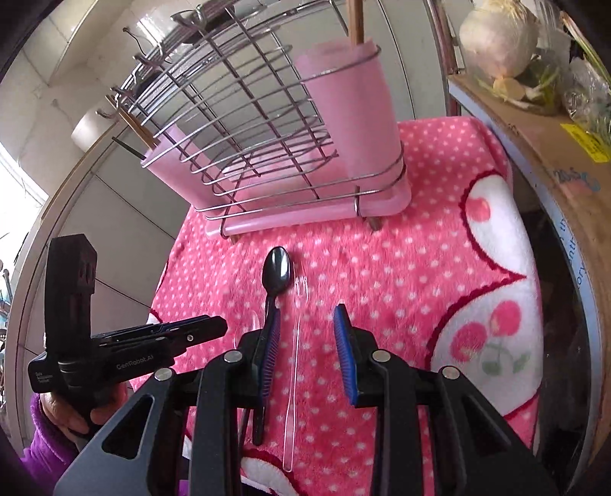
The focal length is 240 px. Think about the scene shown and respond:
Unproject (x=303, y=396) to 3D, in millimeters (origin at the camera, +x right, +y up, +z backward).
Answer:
(-3, -126, -177)

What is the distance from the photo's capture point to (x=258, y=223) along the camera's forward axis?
0.26m

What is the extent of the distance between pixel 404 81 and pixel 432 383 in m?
0.99

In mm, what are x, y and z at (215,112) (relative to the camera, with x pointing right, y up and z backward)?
(-390, 597, -824)

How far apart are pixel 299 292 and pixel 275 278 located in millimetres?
30

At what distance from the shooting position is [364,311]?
0.19 meters

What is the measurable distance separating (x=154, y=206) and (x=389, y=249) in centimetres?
108.0

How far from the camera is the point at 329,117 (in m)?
0.15

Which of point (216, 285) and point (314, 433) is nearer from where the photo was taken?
point (314, 433)

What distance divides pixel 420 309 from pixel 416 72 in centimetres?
91.9

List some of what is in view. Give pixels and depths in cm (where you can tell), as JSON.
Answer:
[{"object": "clear fork", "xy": [296, 343]}, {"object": "dotted pink cloth", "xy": [401, 286], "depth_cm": 18.9}, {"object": "wire rack", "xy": [264, 126]}, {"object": "wooden stick", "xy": [354, 19]}, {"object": "pink cup", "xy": [347, 111], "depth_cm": 13.8}]

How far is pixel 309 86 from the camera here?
0.417 ft

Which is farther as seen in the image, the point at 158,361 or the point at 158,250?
the point at 158,250

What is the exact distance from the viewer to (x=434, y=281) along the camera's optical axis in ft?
0.58

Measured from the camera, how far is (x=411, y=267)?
0.20 m

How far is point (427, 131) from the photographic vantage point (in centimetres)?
25.2

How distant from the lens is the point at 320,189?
23.0 cm

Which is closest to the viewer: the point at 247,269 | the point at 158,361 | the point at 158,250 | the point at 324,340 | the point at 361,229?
the point at 158,361
